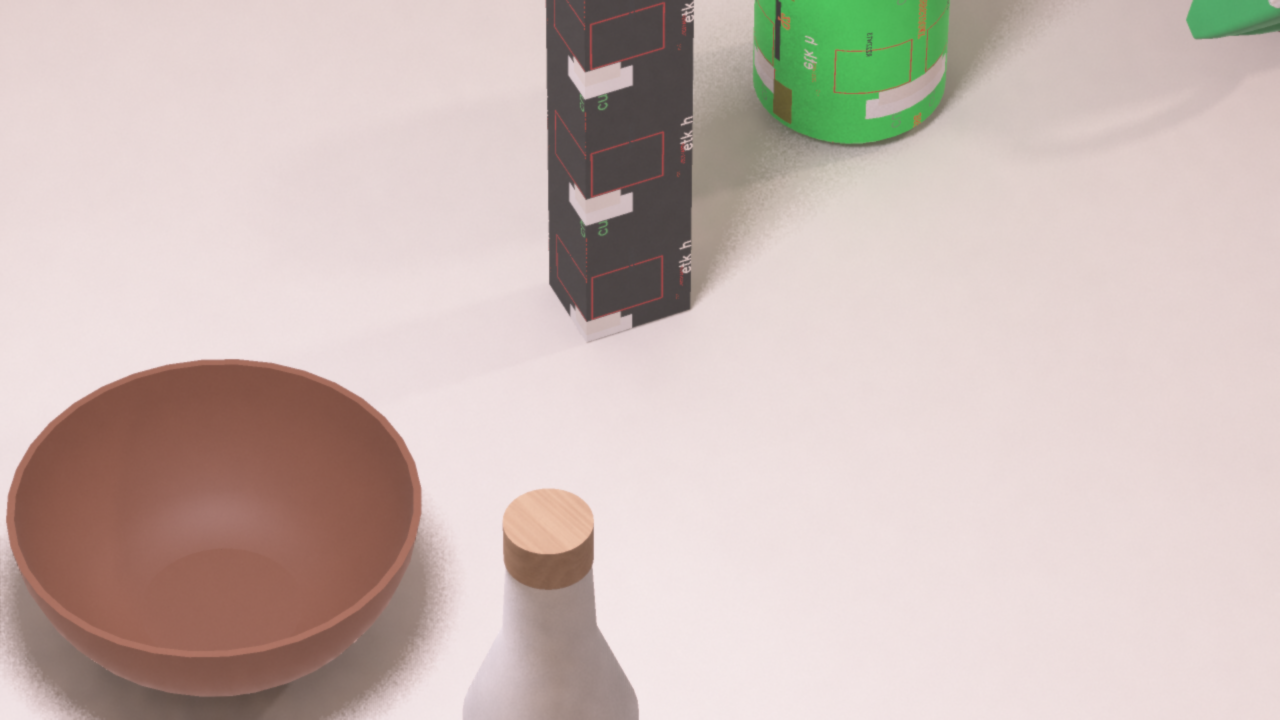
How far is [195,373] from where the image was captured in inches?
84.99

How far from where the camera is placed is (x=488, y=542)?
217.4 cm

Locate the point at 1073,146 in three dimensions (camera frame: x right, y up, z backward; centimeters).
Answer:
(17.8, 8.8, -233.5)

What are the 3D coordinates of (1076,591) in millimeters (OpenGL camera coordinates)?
(166, -88, -2156)

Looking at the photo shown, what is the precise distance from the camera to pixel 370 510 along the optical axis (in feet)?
7.05

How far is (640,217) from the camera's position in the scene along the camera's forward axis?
221.7 cm

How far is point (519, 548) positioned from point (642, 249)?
1.288 ft

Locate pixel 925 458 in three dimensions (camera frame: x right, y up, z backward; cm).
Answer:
(11.1, -3.8, -220.7)

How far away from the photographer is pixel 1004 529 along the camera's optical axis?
2.18 metres

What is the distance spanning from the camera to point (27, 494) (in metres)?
2.12

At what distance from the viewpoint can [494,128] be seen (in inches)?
92.23

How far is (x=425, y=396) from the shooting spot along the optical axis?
2.23m

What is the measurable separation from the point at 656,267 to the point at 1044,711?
25.5cm

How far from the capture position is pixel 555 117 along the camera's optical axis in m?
2.20

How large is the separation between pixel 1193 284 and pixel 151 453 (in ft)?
1.41

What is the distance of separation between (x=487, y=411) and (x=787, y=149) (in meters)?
0.20

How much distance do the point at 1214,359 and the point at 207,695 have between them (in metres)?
0.44

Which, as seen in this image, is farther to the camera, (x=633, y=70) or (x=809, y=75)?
(x=809, y=75)

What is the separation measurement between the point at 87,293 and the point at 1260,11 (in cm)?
55.2

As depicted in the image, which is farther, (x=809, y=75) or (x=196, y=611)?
(x=809, y=75)
